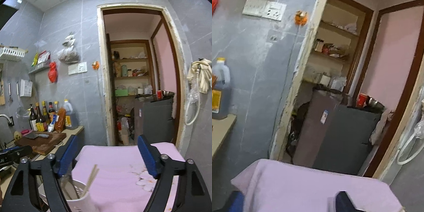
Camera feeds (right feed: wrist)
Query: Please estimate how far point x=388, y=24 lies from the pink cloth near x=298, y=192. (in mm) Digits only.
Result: 1926
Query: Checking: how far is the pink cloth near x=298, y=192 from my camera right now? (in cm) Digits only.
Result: 39.1
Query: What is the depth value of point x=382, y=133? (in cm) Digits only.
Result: 133.3
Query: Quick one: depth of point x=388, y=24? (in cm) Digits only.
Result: 168.0
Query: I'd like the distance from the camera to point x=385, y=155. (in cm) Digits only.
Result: 107.1
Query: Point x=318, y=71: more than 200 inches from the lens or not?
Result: No
